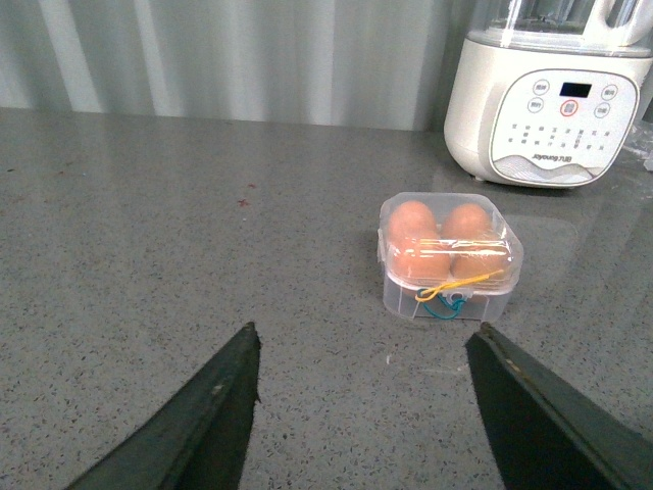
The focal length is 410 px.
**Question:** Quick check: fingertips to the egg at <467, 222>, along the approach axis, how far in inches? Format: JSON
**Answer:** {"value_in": 8.7}

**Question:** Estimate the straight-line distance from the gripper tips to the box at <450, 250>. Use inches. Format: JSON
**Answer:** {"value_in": 8.1}

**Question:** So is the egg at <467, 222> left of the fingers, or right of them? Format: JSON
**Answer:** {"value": "right"}

